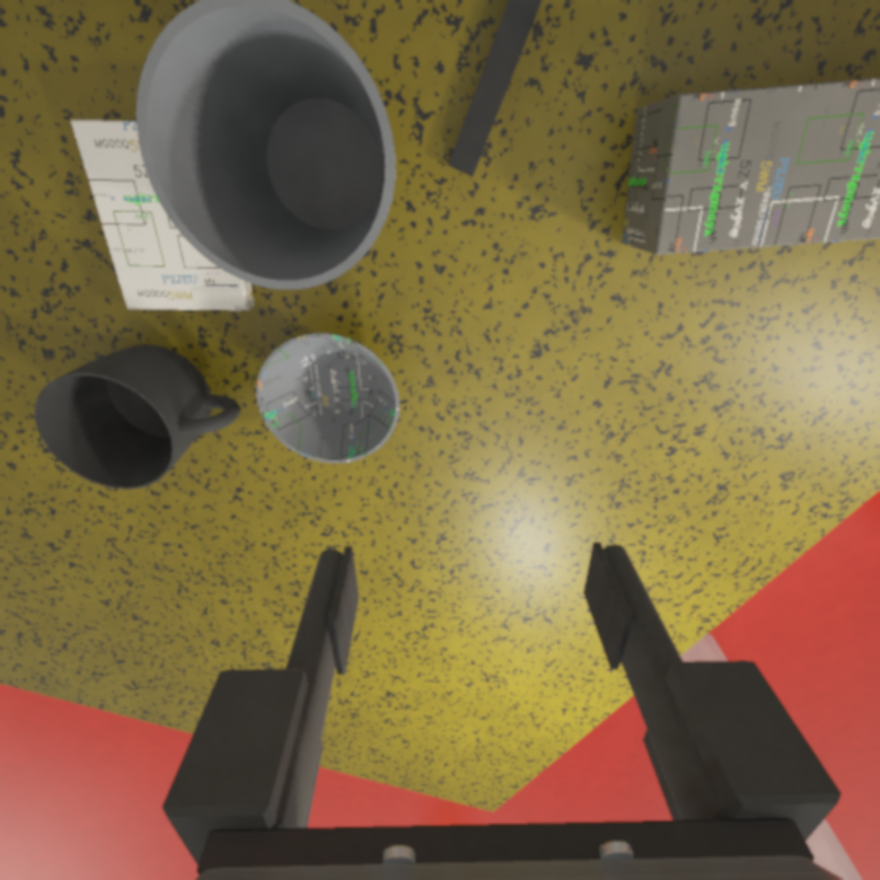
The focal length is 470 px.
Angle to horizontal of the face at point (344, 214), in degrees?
0
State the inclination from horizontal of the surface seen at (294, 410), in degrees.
58
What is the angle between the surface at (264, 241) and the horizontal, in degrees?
83
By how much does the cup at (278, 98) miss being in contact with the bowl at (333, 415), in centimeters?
4.6
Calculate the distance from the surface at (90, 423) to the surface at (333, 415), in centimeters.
16.9
